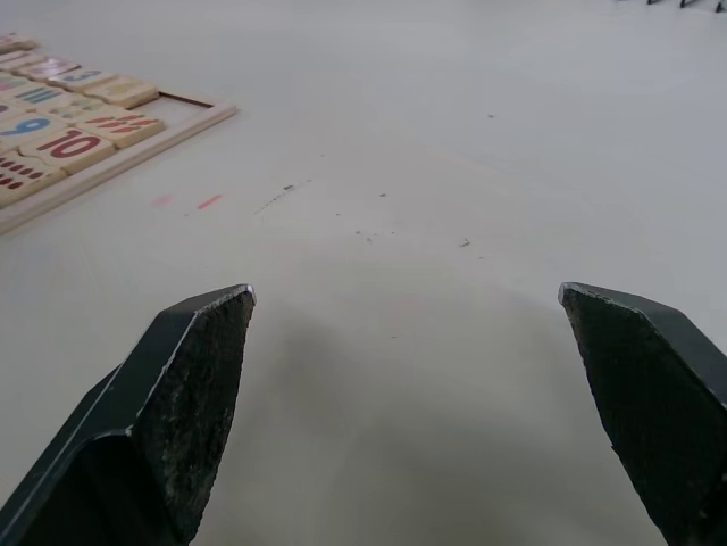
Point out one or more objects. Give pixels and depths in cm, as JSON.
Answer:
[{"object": "board", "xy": [69, 137], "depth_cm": 20.6}]

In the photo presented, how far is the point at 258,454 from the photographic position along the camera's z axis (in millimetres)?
93

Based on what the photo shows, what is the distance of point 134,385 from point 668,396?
0.254 feet

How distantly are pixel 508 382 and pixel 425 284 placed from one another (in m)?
0.04

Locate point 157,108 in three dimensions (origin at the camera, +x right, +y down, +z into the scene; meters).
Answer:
(-0.112, -0.088, 0.242)

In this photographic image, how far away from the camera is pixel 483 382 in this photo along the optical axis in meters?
0.11

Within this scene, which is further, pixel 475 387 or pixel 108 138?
pixel 108 138

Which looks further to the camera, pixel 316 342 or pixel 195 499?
pixel 316 342

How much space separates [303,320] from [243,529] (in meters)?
0.06

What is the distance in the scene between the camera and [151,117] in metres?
0.22

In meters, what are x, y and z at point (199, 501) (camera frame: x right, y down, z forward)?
(-0.026, 0.037, 0.070)

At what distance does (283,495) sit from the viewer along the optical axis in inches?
3.44

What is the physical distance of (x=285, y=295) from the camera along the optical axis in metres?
0.13

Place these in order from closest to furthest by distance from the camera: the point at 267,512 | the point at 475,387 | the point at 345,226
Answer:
the point at 267,512
the point at 475,387
the point at 345,226

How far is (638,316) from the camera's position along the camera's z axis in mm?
73

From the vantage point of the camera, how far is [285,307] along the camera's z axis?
5.10 inches

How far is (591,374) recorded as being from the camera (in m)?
0.09
